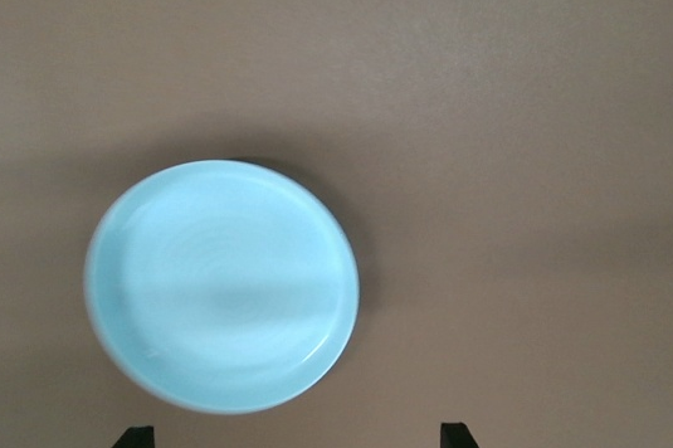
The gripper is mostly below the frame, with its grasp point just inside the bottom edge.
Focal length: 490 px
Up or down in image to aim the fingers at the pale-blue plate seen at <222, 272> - Up
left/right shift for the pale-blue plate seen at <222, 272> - 6.3 cm to the left
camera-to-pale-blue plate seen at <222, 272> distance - 34.1 cm
